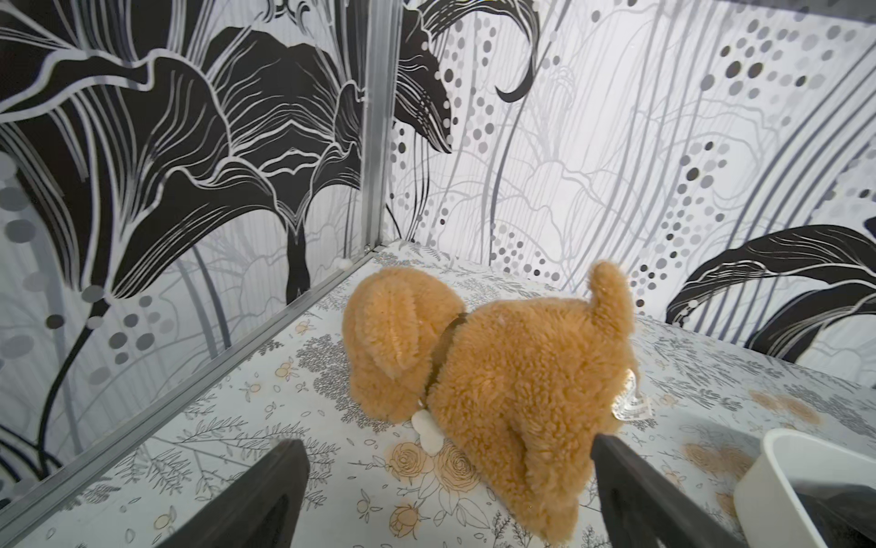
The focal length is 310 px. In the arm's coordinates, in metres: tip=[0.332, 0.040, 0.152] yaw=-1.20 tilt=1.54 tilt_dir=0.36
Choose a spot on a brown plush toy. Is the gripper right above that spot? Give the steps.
Brown plush toy: at (511, 369)
Where the gripper would land: below the picture
Offset right in the picture ≈ 0.054 m
Offset up in the picture ≈ 0.085 m
Picture right, in the arm's axes = (cos(yaw), sin(yaw)) = (cos(-1.20), sin(-1.20)) = (0.362, -0.932)
Picture up, in the arm's axes = (-sin(yaw), cos(yaw)) = (0.932, 0.362)
Move = offset right × picture right + offset up × picture up = 0.054 × (0.362, -0.932) + 0.085 × (0.932, 0.362) = (0.099, -0.020) m
Target = tip + move = (0.332, 0.040) + (0.099, -0.020) = (0.431, 0.020) m
Distance to move = √(0.099² + (-0.020)²) = 0.101 m
Lined up (within 0.02 m)? 0.101 ≥ 0.02, so no
